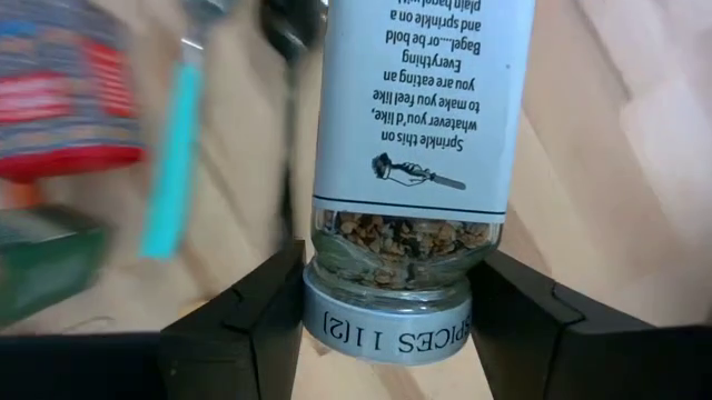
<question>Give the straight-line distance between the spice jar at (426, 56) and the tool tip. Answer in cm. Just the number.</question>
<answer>6.1</answer>
